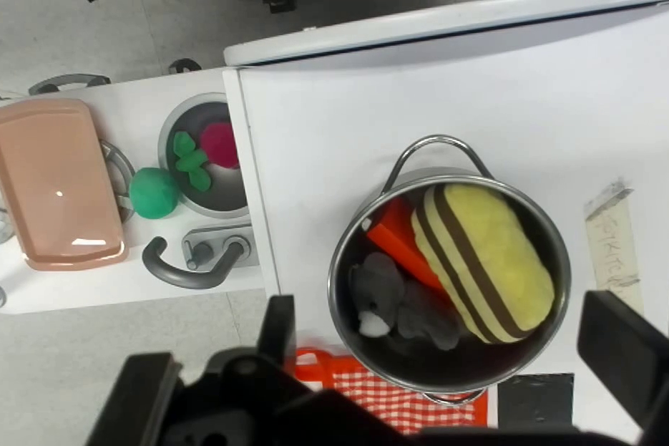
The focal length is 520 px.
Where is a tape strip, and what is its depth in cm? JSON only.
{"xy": [614, 247], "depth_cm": 31.2}
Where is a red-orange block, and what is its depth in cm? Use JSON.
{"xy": [408, 243], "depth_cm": 28.9}
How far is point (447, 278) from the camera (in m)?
0.270
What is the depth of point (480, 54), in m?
0.282
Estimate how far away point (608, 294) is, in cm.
15.1
